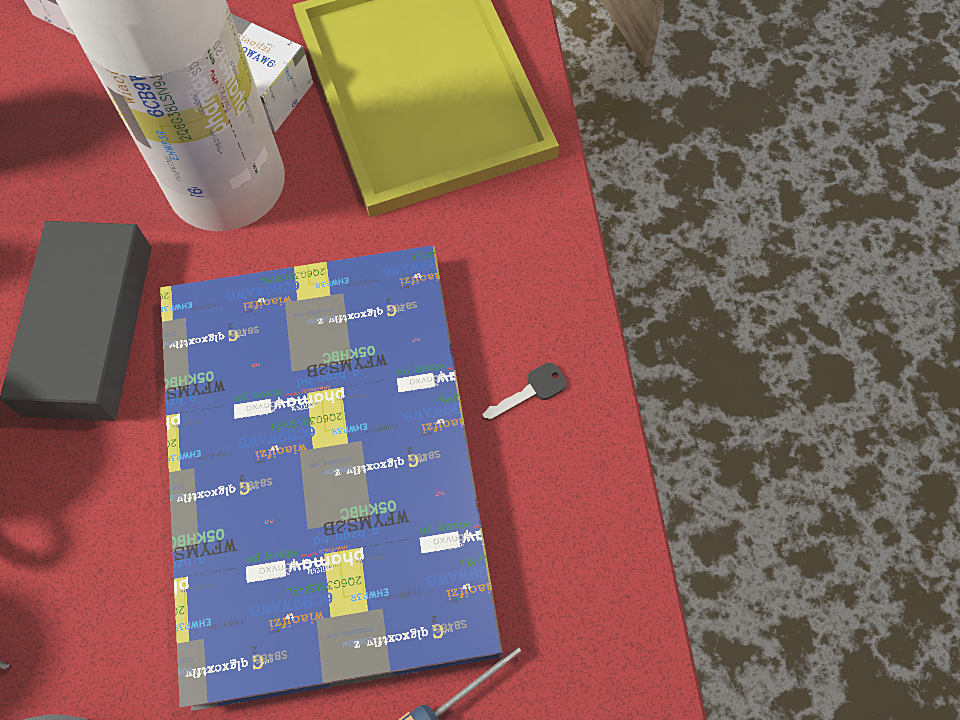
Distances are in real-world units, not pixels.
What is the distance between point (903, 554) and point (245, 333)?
113.0cm

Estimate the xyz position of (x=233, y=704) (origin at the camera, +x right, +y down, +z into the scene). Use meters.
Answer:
(-0.127, 0.178, 0.536)

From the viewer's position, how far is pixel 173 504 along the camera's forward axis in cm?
55.7

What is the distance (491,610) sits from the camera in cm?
53.1

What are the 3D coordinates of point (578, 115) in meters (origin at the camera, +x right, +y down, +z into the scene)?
(0.164, -0.406, 1.723)

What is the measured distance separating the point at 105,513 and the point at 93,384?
72 mm

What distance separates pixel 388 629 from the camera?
1.732 feet

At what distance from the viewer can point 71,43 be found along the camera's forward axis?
0.709 metres

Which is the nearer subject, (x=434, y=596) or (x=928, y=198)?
(x=434, y=596)

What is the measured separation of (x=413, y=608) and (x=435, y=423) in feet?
0.331

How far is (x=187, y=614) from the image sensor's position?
0.533 metres

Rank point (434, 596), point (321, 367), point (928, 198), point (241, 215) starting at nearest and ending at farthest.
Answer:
point (434, 596) → point (321, 367) → point (241, 215) → point (928, 198)

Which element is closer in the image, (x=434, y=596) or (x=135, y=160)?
(x=434, y=596)

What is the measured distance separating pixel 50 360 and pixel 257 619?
0.625ft

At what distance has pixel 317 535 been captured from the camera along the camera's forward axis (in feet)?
1.798

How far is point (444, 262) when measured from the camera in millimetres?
635

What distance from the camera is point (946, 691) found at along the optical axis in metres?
1.352
